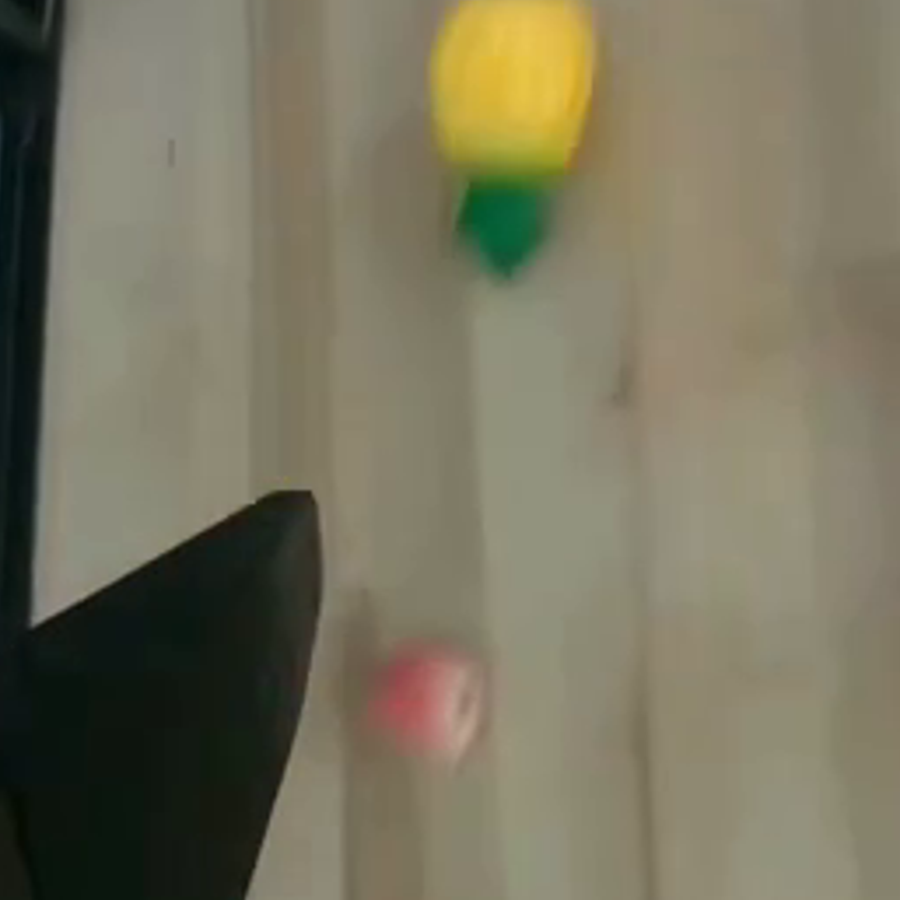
Prompt: Edge to edge, how wide is the peach-coloured toy fruit at (432,698)? No need to be exact.
Response: 3cm.

